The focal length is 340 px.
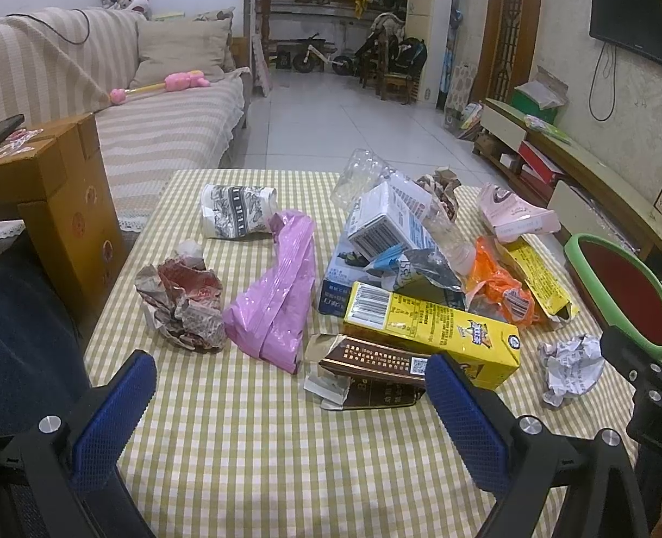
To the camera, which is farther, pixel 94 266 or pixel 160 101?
pixel 160 101

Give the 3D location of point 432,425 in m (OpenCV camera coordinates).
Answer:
(0.074, 0.110, 0.212)

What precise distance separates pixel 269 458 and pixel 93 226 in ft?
0.898

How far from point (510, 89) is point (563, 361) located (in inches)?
96.88

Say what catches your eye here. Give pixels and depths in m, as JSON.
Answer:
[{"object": "wooden side table", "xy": [19, 189], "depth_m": 0.175}, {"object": "brown box", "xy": [373, 368], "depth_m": 0.199}, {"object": "yellow checked table", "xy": [268, 462], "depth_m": 0.180}, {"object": "pink bag", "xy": [277, 298], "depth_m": 0.245}, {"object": "yellow carton", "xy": [432, 326], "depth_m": 0.217}, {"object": "crumpled red-white wrapper", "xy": [182, 305], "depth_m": 0.215}]

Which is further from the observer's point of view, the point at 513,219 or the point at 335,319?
the point at 513,219

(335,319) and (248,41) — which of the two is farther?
(248,41)

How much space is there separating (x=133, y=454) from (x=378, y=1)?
487.5 centimetres

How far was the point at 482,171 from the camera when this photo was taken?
1.826m

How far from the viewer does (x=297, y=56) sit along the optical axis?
12.427 ft

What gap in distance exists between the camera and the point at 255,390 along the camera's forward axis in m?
0.217

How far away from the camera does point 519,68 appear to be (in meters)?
1.790

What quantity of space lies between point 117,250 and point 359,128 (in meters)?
2.058

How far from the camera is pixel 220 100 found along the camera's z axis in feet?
3.447

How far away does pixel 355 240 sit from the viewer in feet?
0.825

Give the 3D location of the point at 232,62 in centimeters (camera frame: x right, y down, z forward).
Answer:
(-50.3, -112.7, 151.9)

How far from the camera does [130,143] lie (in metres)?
0.685

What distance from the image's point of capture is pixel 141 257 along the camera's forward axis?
0.299m
